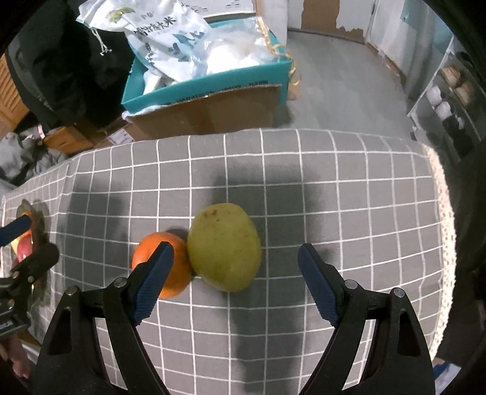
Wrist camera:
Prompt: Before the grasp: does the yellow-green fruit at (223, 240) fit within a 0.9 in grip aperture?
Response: no

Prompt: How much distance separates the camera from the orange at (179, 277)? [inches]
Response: 5.5 in

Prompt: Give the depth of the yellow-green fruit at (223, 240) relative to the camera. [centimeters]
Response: 13.0 cm

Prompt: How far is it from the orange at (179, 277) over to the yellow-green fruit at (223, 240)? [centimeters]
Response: 5.2 cm

